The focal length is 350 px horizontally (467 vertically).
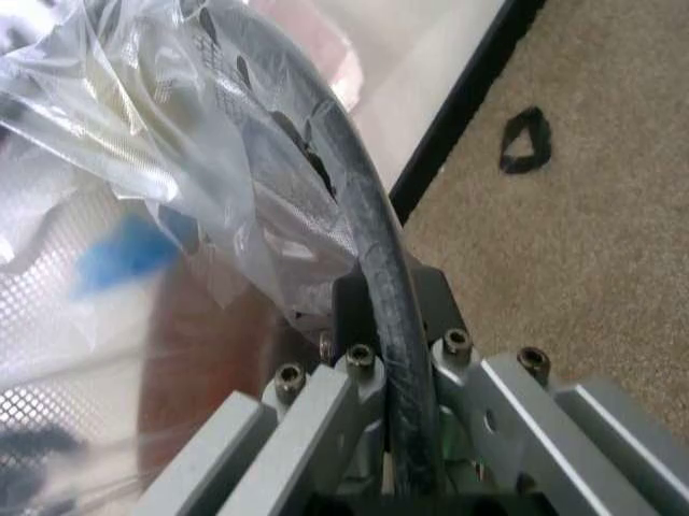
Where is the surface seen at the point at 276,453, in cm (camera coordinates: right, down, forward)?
(-1.2, 2.7, 6.4)

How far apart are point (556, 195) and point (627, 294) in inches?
4.06

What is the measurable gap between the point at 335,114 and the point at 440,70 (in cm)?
39.0

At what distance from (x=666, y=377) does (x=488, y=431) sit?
0.315 m

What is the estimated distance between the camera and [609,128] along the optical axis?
35.1 centimetres

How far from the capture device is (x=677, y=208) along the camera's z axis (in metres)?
0.301

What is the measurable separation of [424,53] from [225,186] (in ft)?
1.139

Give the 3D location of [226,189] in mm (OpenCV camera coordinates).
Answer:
(-51, -24, 155)

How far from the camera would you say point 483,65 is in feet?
1.467

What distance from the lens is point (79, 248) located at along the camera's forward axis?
0.557ft

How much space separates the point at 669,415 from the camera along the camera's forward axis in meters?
0.279

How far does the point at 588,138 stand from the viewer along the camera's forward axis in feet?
1.200

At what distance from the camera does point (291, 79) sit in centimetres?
10.4

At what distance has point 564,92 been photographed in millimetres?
392

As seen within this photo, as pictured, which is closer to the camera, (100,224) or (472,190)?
(100,224)

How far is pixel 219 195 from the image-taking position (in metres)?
0.157

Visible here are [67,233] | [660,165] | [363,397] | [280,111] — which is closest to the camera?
[363,397]

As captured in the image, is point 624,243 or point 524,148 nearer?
point 624,243

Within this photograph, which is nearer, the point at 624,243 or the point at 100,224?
the point at 100,224

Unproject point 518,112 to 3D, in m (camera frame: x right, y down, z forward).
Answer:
(0.221, -0.139, 0.432)

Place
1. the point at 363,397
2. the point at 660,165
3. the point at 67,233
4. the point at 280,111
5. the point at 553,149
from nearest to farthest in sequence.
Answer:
the point at 363,397, the point at 280,111, the point at 67,233, the point at 660,165, the point at 553,149

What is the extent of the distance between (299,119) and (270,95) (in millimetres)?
15

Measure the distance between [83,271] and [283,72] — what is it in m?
0.138
